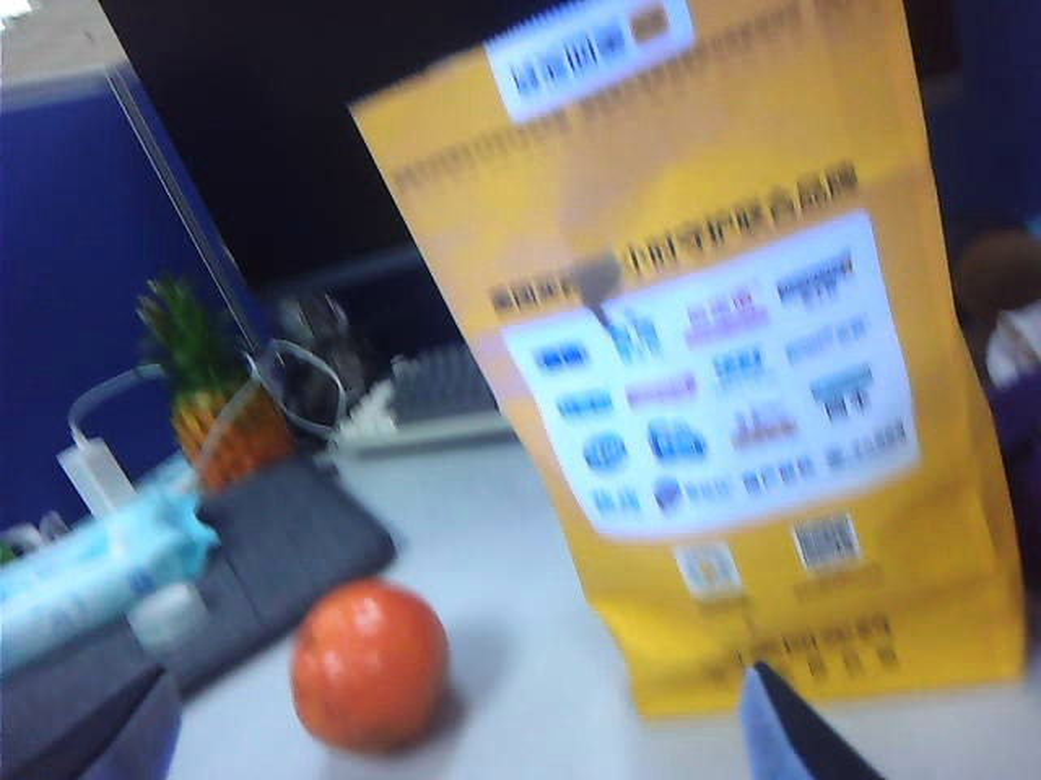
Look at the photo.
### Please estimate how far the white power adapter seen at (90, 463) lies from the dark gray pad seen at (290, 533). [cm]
30.5 cm

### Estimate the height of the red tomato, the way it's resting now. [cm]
7.5 cm

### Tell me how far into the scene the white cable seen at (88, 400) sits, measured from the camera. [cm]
80.4 cm

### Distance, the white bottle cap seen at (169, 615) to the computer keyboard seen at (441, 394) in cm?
29.8 cm

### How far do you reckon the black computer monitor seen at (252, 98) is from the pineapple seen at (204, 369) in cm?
26.2 cm

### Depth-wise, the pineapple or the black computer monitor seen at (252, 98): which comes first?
the black computer monitor

